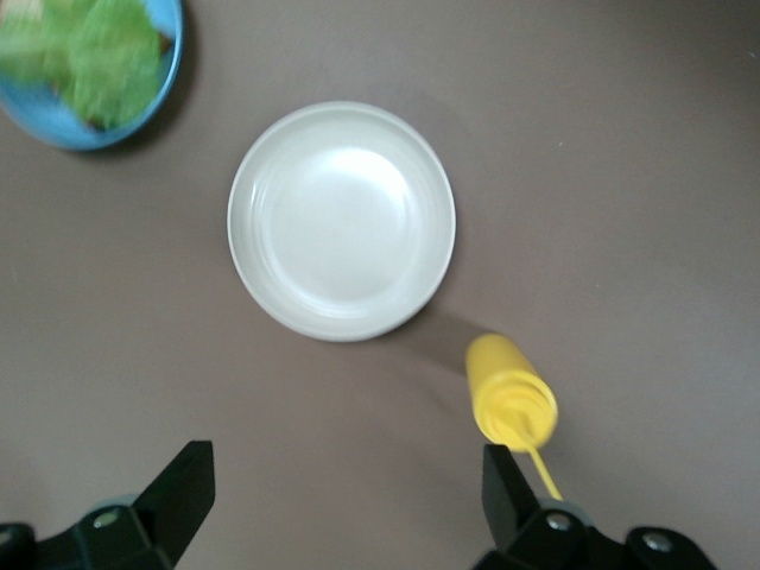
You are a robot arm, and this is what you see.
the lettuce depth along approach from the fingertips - 25.4 centimetres
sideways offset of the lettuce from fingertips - Left by 23.3 centimetres
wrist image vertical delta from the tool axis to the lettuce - Up by 23.3 centimetres
